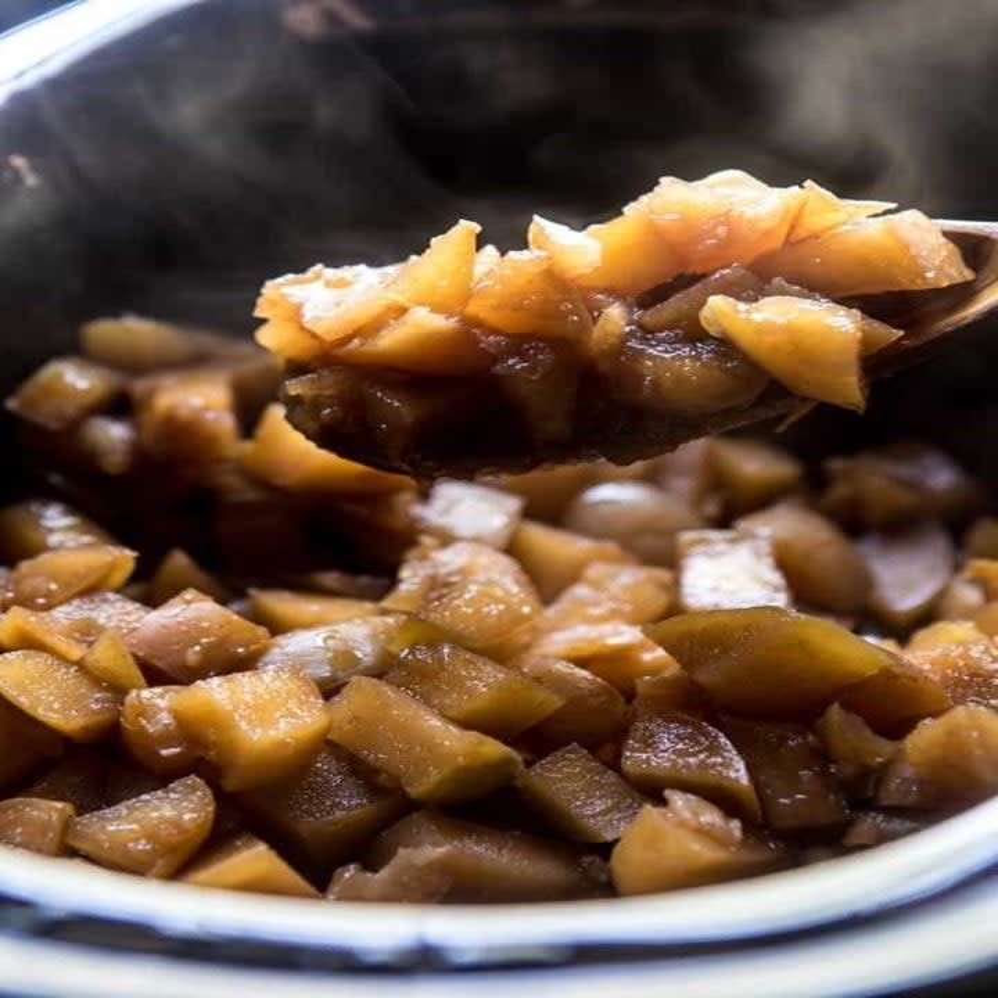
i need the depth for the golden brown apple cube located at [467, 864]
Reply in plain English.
The scene depth at the golden brown apple cube located at [467, 864] is 244mm.
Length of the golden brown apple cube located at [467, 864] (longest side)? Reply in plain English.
In the real world, the longest dimension of the golden brown apple cube located at [467, 864] is about 29mm.
